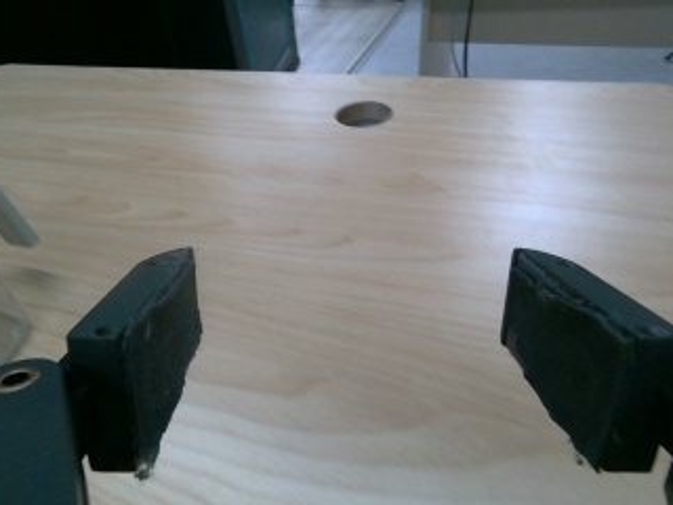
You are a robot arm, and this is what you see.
The camera's distance to the point at (564,236) is greater than its distance to the point at (93,478) by 84 millimeters.
The point at (442,430) has a depth from the camera of 187 millimeters.
The point at (230,442) sits 188 millimeters from the camera.
distance from the point at (564,236) to the point at (467,106) is roughly 173 millimeters
As far as I can tell, the point at (467,106) is 392 millimeters from the camera.
